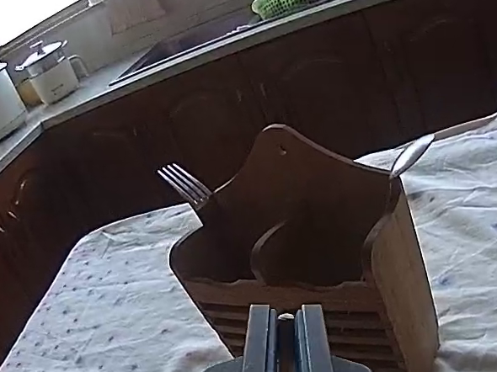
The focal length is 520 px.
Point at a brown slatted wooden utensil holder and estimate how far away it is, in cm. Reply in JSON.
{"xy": [318, 256], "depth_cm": 30.7}
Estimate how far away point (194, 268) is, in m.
0.336
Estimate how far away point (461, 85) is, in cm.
134.9
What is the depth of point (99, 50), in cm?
197.5
